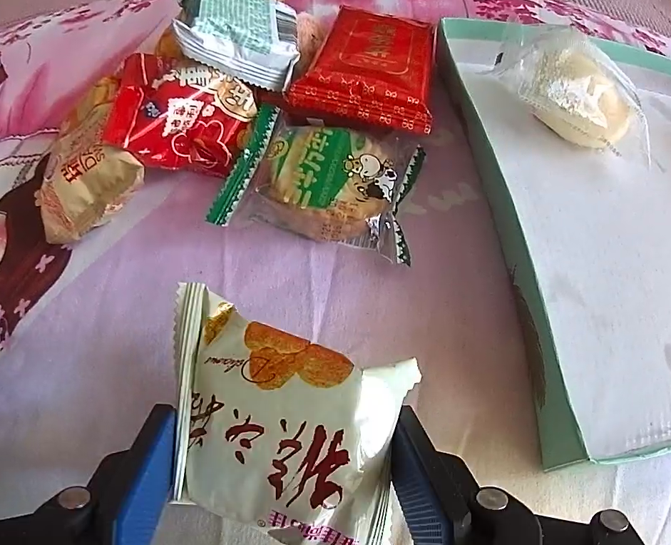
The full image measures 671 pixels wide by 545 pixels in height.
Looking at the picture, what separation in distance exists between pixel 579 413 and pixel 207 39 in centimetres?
20.2

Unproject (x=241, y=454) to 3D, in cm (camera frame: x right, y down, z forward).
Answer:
(-2.2, 4.4, 9.7)

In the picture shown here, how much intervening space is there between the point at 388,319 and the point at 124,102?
141mm

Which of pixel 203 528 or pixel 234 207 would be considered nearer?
pixel 203 528

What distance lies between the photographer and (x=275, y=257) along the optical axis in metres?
0.172

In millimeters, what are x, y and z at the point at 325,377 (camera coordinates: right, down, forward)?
(-2, 25, 104)

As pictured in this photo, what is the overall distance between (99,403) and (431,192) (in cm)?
16.2

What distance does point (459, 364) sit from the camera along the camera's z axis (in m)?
0.150

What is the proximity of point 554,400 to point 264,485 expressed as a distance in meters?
0.090

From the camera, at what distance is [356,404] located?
100 millimetres

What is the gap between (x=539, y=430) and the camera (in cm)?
13.4

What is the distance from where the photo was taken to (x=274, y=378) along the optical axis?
0.345ft

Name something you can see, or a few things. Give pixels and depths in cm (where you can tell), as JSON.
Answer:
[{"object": "clear-wrapped pale bun", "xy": [580, 98]}, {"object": "shallow green-edged cardboard tray", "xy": [548, 364], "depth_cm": 12.3}, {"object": "cartoon-printed pink cloth", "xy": [98, 294], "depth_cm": 16.7}, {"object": "white puffy snack packet", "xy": [290, 430], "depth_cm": 9.8}]

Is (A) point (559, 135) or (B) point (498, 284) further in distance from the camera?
(A) point (559, 135)

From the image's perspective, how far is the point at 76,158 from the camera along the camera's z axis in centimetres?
15.4

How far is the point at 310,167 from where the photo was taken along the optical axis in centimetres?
16.8

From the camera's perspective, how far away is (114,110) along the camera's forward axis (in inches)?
6.19
